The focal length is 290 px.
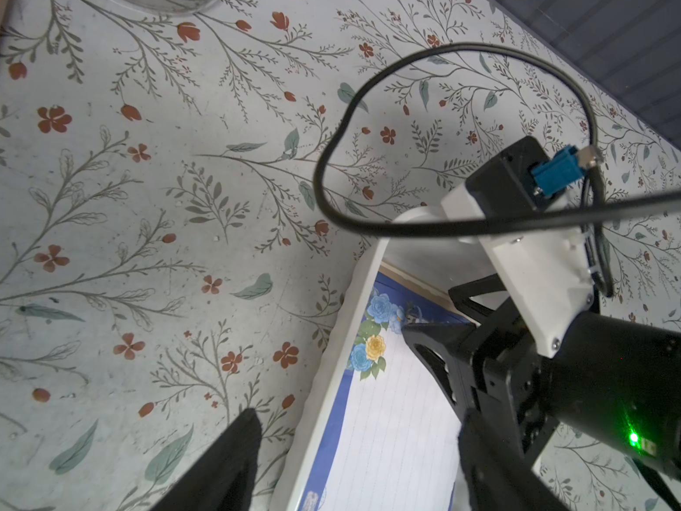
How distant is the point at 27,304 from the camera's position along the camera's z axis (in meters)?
0.169

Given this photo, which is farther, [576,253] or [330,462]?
[330,462]

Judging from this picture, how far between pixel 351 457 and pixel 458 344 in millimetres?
112

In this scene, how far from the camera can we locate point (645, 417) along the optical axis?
10.8cm

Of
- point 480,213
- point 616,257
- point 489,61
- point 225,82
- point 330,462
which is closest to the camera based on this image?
point 480,213

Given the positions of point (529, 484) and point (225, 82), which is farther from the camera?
point (225, 82)

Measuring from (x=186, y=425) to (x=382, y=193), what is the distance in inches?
8.33

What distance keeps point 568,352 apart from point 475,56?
33.1 cm

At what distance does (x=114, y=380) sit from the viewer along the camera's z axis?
0.579 ft

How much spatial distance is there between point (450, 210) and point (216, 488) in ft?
0.433

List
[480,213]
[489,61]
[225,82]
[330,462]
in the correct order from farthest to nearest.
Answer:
1. [489,61]
2. [225,82]
3. [330,462]
4. [480,213]

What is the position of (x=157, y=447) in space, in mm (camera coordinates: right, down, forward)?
(-106, 105, 179)

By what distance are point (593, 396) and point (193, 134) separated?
0.881 ft

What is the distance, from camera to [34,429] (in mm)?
163

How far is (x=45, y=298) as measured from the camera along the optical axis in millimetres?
172

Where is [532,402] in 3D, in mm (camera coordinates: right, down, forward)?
(95, 68, 139)

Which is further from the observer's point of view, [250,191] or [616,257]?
[616,257]

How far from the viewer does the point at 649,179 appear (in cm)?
43.5

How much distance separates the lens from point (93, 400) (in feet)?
0.565

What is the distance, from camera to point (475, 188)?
0.135 meters

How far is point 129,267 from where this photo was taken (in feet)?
0.615

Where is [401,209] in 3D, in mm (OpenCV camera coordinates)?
(56, -39, 265)

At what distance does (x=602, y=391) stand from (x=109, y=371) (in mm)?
251
